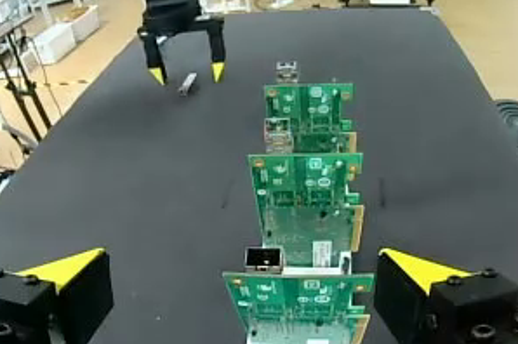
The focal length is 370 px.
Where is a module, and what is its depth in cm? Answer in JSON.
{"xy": [308, 209], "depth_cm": 23.3}
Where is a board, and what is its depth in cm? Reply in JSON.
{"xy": [292, 313], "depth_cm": 17.0}
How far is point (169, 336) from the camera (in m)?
0.262
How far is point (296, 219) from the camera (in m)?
0.242
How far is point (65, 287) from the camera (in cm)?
7.4
